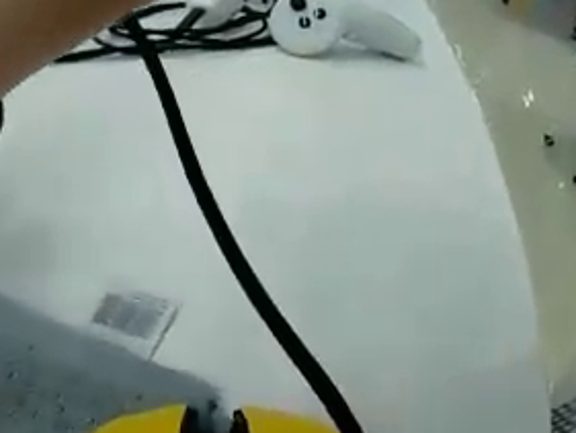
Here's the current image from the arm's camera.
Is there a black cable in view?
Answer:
Yes, a black cable is in view.
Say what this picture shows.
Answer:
A black cable runs across a white surface, with a white handheld controller and more coiled cable at the far end.
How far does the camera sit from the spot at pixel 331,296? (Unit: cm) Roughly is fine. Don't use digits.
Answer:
Seventeen centimetres.
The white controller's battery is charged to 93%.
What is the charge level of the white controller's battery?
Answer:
The white controller's battery is charged to 93%.
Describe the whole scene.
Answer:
A white tabletop fills most of the view, with a black cable stretching across it from a bundle at the top towards yellow gripper parts at the bottom. A white controller with dark buttons lies by the bundle, and part of a person's arm shows at the top left. There is a small greyish patch or label at the lower left, and a pale floor is visible on the right.
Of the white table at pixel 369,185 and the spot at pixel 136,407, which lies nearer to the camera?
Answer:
The spot at pixel 136,407.
